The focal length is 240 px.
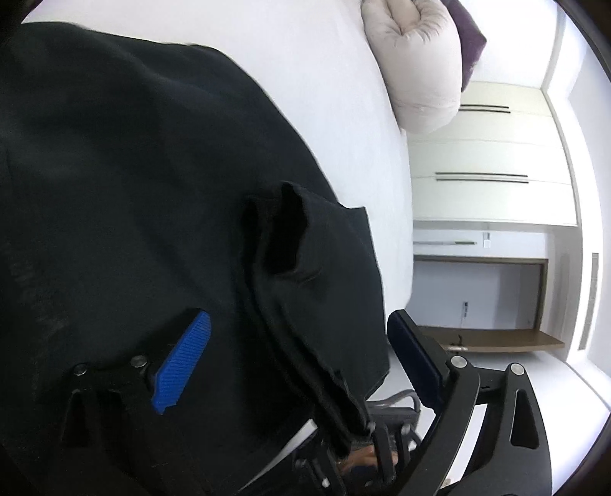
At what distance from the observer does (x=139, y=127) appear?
0.079 meters

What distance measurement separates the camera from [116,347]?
70 millimetres

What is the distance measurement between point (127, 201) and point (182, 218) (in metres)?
0.030

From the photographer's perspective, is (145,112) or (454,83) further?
(454,83)

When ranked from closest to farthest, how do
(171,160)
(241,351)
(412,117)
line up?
(171,160) < (241,351) < (412,117)

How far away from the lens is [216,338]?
0.120m

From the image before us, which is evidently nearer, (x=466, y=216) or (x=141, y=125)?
(x=141, y=125)

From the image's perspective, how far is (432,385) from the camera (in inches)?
2.66

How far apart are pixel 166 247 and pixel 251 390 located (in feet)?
0.351

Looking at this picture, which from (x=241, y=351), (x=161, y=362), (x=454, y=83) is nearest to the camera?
(x=161, y=362)

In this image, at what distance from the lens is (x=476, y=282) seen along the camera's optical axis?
8.567ft

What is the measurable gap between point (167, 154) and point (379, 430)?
233 millimetres

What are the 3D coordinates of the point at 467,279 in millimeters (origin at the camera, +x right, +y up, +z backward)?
(2214, -424, -2670)

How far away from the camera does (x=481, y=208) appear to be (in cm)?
216.9

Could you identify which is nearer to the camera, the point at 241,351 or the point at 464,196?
the point at 241,351

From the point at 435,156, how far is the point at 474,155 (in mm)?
530

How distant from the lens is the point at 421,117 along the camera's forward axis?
2.778 ft

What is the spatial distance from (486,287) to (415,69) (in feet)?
10.149

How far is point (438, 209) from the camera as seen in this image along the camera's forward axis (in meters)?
2.408

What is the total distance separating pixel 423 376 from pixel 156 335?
114mm

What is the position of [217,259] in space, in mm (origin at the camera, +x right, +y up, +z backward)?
(-47, -6, -123)

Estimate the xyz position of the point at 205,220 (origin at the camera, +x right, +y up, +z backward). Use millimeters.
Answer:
(-52, 15, -116)

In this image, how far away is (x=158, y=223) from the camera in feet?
0.310
